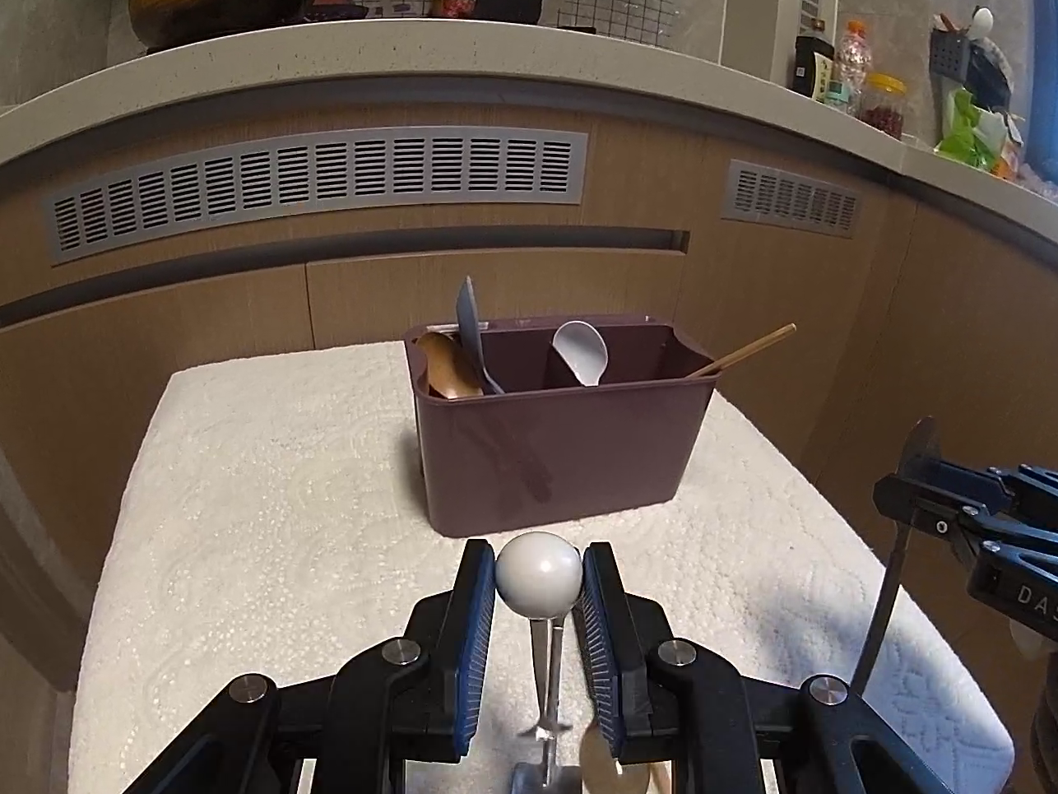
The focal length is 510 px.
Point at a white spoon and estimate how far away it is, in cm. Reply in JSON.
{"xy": [576, 341], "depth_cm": 33.4}
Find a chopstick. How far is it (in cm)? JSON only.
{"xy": [713, 367], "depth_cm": 30.5}
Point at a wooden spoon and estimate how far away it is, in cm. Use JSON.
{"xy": [452, 378], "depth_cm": 29.7}
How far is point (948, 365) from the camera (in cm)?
59.3
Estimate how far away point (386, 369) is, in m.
0.473
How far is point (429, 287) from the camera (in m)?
0.513
